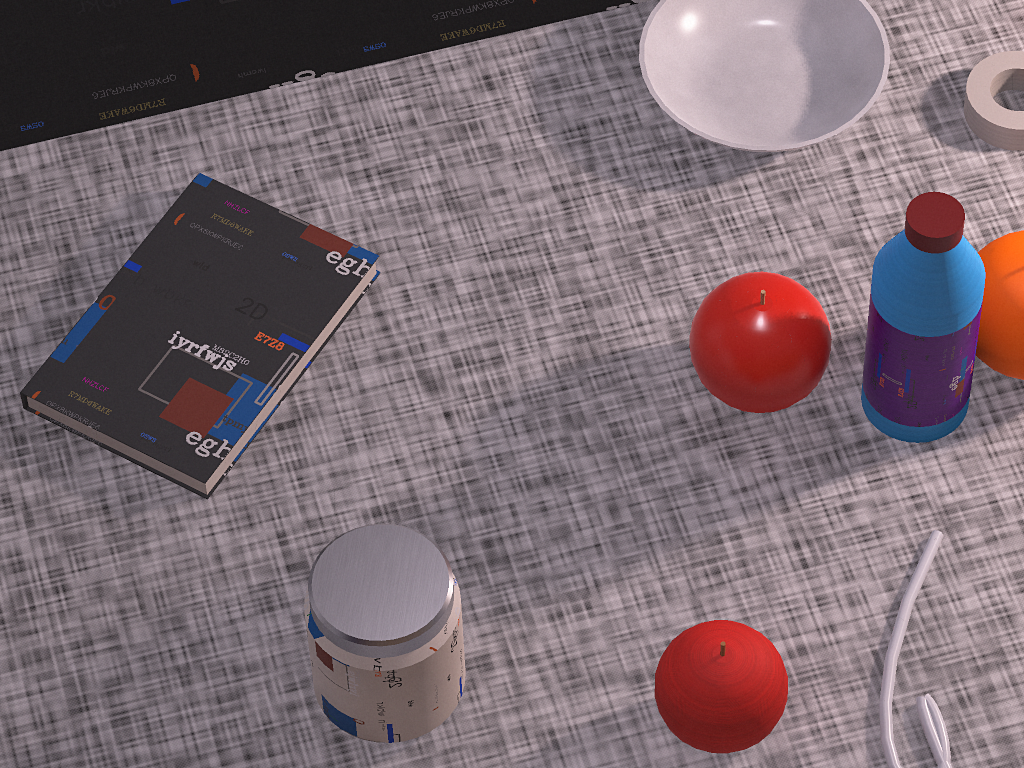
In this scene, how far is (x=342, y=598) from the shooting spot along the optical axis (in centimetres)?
186.1

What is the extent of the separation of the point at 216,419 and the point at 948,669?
16.35 inches

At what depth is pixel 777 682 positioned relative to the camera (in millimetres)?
1883

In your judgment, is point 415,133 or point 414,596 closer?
point 414,596

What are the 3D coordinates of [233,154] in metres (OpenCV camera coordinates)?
(-0.160, -0.132, 2.153)

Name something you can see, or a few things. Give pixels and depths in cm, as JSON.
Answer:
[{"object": "book", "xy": [201, 334], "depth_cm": 205.9}, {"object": "jar", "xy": [385, 633], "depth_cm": 184.8}]

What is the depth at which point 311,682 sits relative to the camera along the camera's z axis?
1945 mm

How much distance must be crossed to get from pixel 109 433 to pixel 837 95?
0.470 meters

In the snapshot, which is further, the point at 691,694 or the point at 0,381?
the point at 0,381

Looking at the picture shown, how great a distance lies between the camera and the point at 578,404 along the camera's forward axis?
2.045 metres

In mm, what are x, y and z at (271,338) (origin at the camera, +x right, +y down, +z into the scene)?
(-132, -25, 2056)

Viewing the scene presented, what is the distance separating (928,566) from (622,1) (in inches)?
58.24

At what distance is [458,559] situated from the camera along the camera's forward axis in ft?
6.522

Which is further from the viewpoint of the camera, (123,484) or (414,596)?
(123,484)

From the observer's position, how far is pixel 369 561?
6.146 feet

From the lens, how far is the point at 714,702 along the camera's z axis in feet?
6.133

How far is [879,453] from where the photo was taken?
2.022 metres

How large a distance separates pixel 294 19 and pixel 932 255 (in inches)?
60.55
